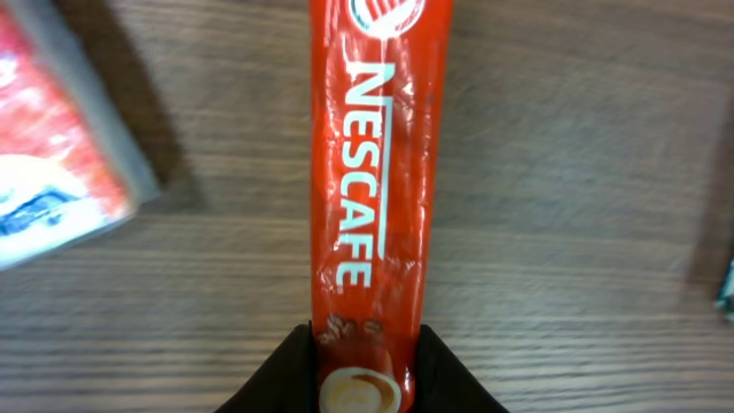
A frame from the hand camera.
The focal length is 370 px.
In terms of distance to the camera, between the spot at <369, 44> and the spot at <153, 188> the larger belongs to the spot at <153, 188>.
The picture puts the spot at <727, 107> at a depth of 14.2 centimeters.
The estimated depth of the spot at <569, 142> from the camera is 13.6 centimeters.
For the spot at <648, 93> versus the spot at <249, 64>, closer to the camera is the spot at <249, 64>.
